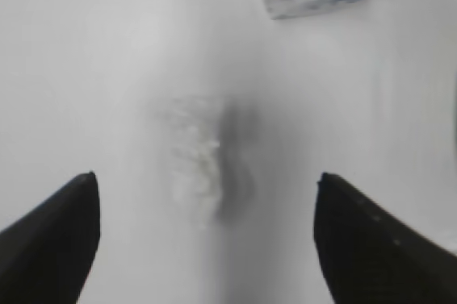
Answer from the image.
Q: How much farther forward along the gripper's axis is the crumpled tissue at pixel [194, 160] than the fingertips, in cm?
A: 17.6
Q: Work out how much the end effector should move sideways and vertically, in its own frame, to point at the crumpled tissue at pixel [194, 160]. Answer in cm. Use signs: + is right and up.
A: (-0.7, -8.3)
